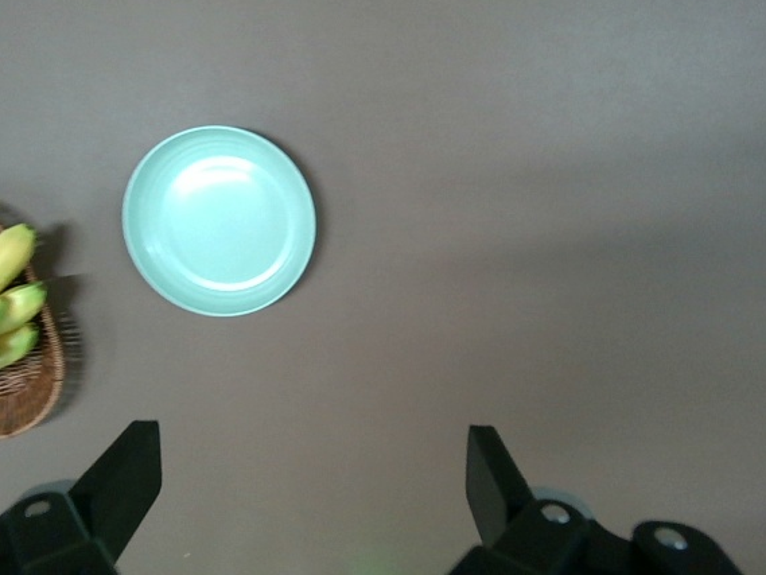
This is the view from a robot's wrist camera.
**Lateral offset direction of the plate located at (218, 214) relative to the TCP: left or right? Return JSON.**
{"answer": "left"}

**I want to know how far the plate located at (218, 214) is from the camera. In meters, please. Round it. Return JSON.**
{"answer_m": 0.56}

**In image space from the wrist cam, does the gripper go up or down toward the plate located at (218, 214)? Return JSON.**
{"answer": "up"}

